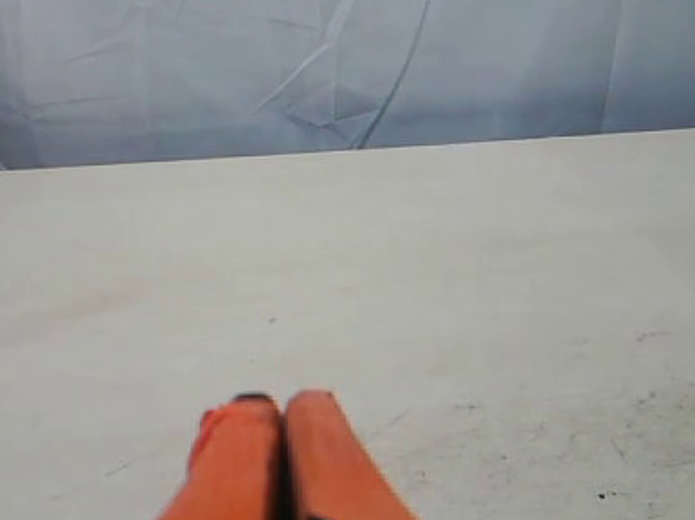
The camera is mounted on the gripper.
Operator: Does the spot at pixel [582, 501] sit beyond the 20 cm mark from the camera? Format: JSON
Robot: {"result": true}
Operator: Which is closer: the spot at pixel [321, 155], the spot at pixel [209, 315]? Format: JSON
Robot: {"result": "spot at pixel [209, 315]"}
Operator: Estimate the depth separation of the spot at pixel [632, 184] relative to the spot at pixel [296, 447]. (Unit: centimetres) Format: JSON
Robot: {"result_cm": 56.7}
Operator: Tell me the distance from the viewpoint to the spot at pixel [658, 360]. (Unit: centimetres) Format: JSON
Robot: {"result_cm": 47.4}
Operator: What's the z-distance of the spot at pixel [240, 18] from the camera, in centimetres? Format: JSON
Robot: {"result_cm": 69.5}
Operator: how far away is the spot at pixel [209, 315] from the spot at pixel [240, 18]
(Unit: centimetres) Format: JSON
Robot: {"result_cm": 30.2}
